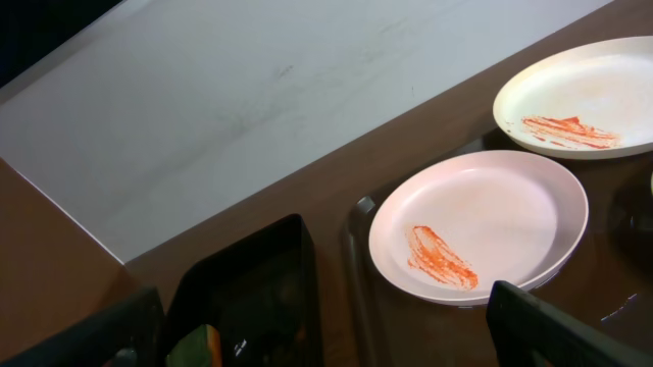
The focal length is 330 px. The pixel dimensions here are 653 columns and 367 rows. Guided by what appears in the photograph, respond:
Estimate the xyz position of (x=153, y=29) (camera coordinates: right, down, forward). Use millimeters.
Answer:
(-276, -247, 521)

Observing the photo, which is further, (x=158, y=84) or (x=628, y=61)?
(x=158, y=84)

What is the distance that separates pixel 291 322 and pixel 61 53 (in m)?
0.563

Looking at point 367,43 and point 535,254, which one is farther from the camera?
point 367,43

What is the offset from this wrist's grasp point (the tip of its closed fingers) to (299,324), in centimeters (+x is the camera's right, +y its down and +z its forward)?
(-2.7, 10.6, 23.3)

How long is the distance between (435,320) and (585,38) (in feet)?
1.641

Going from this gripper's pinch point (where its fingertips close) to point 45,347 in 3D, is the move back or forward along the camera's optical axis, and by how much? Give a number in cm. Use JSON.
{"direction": "back", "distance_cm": 3.3}

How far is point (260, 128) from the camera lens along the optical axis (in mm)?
604

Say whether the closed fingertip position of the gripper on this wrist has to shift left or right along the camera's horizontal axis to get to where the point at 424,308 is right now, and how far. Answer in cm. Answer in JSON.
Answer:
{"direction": "right", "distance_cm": 8.2}

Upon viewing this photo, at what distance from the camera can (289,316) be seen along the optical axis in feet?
1.130

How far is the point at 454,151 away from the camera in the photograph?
1.409 ft

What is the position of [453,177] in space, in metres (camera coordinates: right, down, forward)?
(0.142, -0.008, 0.374)

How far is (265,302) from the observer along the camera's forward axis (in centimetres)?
38.1

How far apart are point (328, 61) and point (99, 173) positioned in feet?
1.575

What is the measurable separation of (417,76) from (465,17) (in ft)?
0.380

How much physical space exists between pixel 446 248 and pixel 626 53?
0.999ft

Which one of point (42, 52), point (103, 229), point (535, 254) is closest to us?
point (535, 254)

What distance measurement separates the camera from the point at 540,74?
0.404 meters

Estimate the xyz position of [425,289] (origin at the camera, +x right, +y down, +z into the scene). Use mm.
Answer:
(84, 89, 281)

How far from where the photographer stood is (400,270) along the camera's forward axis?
12.29 inches

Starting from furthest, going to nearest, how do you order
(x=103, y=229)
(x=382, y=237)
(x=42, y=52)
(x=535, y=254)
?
(x=103, y=229) > (x=42, y=52) > (x=382, y=237) > (x=535, y=254)

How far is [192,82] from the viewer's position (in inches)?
22.06

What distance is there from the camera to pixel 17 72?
54.1 cm

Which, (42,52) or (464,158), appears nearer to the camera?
(464,158)

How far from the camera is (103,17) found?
0.510 m

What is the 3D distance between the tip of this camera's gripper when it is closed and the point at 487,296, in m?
0.200

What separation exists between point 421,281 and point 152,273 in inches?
20.64
